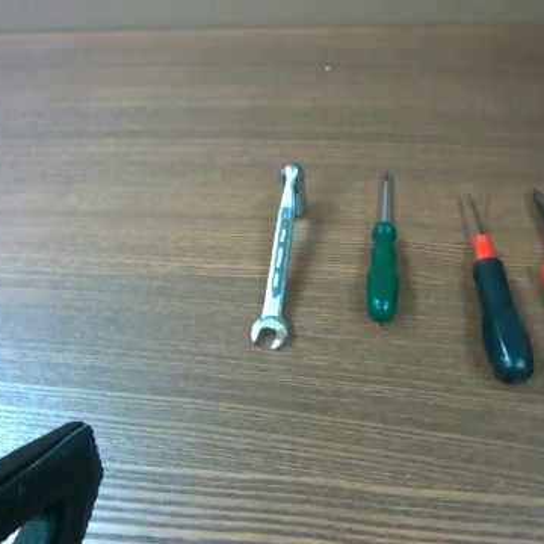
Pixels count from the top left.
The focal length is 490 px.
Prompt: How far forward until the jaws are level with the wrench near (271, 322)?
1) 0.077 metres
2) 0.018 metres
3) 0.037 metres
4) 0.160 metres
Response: 4

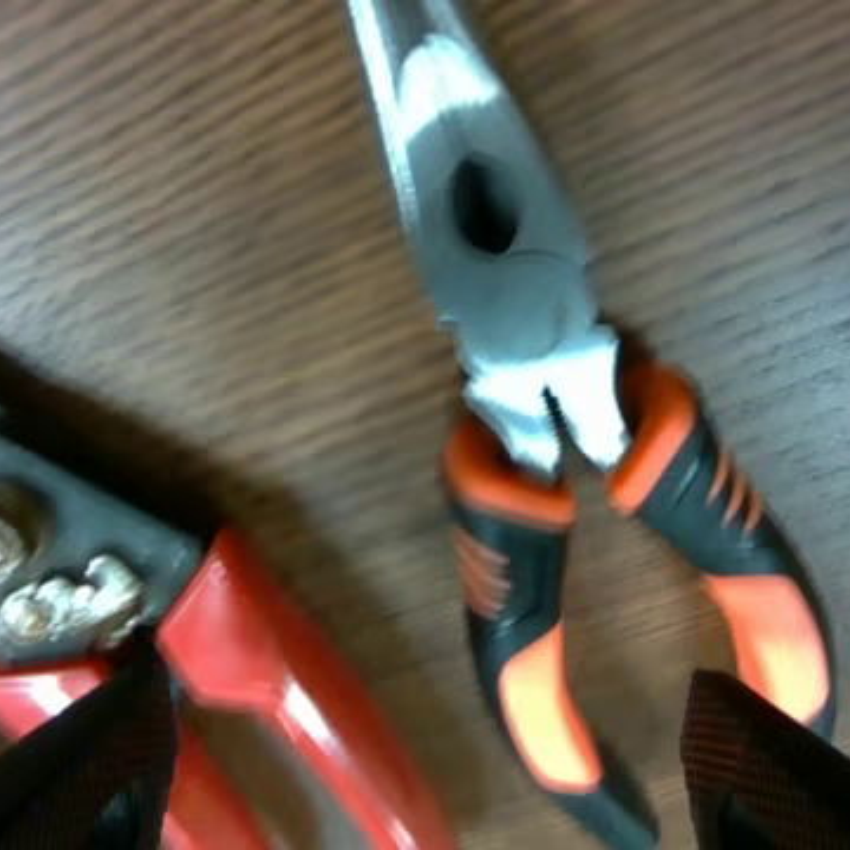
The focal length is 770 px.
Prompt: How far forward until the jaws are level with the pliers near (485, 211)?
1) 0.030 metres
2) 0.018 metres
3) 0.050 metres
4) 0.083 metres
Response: 2

